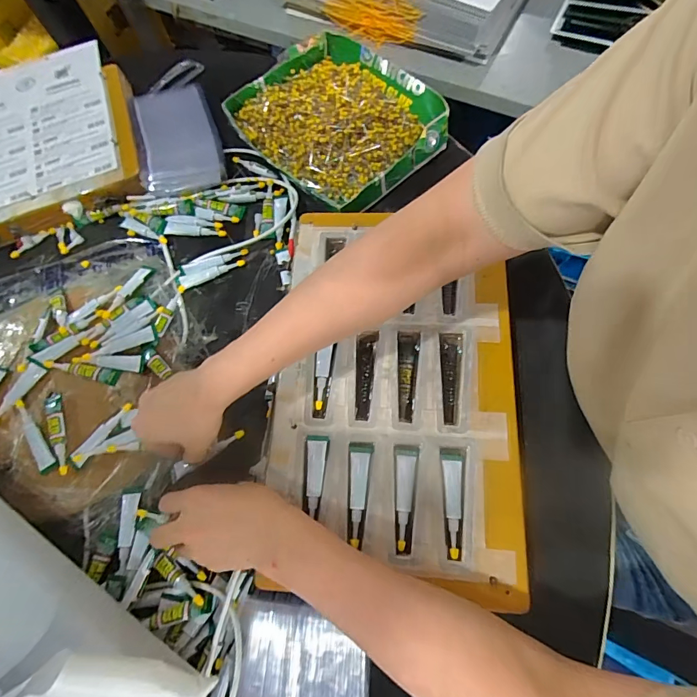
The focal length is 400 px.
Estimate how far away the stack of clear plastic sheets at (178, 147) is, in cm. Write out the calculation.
Edge pixels: (167, 89), (188, 192)
Real size ≈ 14.2 cm
Size in pixels = sqrt((188 - 167)^2 + (192 - 89)^2) = 105 px
Distance from the camera = focal length * real size / size in pixels = 400 * 14.2 / 105 = 54.1 cm
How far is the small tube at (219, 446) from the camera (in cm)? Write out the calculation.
Edge pixels: (171, 475), (244, 430)
Real size ≈ 8.7 cm
Size in pixels = sqrt((244 - 171)^2 + (475 - 430)^2) = 86 px
Distance from the camera = focal length * real size / size in pixels = 400 * 8.7 / 86 = 40.5 cm
